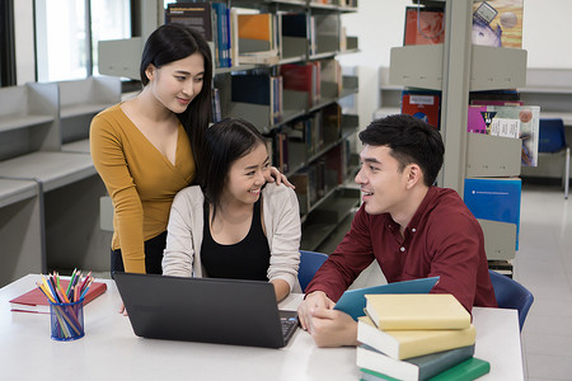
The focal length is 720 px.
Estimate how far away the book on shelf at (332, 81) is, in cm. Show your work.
Endpoints: (330, 59), (331, 98)
Physical span ≈ 31.1 cm
Span in the image = √((331 − 330)² + (98 − 59)²) = 39 px
Depth = focal length × physical span / span in the image = 720 × 31.1 / 39 = 574.2 cm
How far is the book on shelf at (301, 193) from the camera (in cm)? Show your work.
Endpoints: (294, 173), (307, 213)
Physical span ≈ 28.7 cm
Span in the image = √((307 − 294)² + (213 − 173)²) = 42 px
Depth = focal length × physical span / span in the image = 720 × 28.7 / 42 = 492.0 cm
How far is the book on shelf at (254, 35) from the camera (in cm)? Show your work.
Endpoints: (257, 13), (257, 64)
Physical span ≈ 29.3 cm
Span in the image = 64 − 13 = 51 px
Depth = focal length × physical span / span in the image = 720 × 29.3 / 51 = 413.6 cm
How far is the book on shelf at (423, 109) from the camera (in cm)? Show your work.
Endpoints: (400, 109), (440, 109)
Physical span ≈ 18.0 cm
Span in the image = 440 − 400 = 40 px
Depth = focal length × physical span / span in the image = 720 × 18.0 / 40 = 324.0 cm
